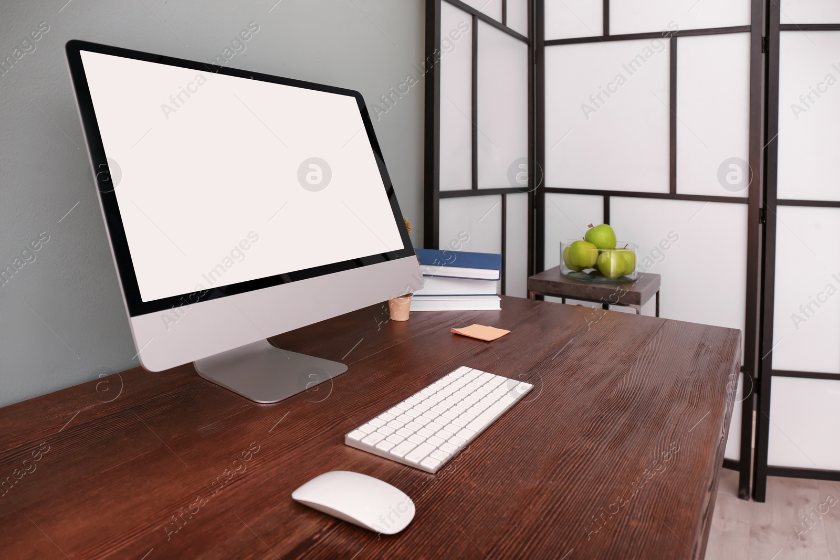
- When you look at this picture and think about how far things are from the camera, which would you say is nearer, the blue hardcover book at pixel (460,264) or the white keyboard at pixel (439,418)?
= white keyboard
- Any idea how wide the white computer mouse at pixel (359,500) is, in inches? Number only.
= 2.0
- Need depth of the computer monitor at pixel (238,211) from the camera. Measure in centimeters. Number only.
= 96.0
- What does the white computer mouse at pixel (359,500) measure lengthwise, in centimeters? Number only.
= 11.8
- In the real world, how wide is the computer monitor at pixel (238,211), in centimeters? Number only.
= 58.0
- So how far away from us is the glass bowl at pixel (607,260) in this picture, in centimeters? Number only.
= 190.0
